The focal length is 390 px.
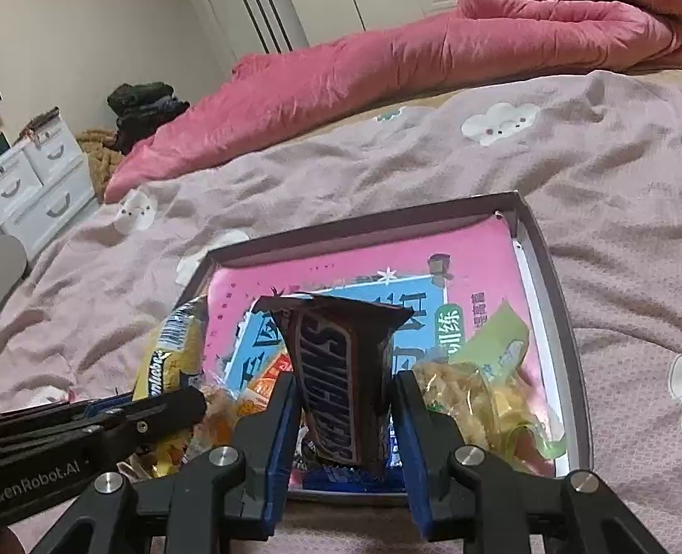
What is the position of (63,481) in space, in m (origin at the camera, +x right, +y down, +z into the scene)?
(-0.082, 0.060, 0.080)

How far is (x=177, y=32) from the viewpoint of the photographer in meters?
2.406

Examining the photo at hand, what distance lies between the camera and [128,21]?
1921 mm

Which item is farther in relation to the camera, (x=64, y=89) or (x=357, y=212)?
(x=64, y=89)

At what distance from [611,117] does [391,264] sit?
32.9 centimetres

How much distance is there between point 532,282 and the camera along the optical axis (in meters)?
0.242

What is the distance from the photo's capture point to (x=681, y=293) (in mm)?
183

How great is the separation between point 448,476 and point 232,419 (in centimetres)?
17.6

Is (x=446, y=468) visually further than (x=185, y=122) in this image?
No

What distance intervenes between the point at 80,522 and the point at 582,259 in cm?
29.4

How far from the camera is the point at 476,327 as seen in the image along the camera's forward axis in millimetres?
239

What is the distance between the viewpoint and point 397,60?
614 millimetres

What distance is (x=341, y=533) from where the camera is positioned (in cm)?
17.4

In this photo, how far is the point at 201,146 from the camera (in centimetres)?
67.7

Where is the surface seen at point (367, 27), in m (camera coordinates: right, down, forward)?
(0.167, -1.632, 2.147)

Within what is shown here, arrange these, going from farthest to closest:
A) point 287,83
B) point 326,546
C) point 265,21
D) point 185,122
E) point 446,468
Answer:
point 265,21 > point 185,122 > point 287,83 > point 326,546 > point 446,468

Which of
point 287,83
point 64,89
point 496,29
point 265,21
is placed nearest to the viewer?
point 496,29

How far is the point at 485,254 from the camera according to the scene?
0.278 meters

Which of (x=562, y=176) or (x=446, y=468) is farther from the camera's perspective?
(x=562, y=176)

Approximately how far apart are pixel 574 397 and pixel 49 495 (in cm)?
22.2

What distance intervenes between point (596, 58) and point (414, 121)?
16.54 inches

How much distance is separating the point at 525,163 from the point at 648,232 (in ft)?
0.443

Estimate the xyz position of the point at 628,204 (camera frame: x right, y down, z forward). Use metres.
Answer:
(0.221, -0.057, 0.233)
